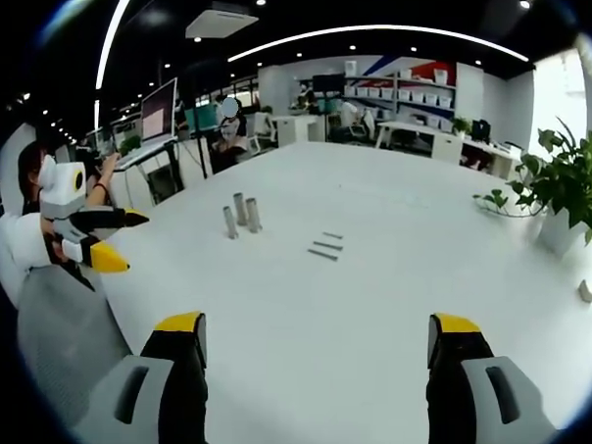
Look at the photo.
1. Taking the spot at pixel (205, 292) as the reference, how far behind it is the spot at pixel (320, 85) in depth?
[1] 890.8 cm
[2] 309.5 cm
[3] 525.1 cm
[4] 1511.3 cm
[2]
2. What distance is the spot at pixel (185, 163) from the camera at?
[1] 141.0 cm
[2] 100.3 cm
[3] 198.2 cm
[3]
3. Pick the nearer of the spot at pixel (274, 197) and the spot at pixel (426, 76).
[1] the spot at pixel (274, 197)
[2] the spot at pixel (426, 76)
[1]
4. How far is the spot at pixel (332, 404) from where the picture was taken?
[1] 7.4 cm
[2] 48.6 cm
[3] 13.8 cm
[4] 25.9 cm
[3]
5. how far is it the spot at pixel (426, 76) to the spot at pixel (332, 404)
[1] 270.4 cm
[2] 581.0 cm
[2]
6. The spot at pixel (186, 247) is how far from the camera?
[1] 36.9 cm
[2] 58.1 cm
[1]
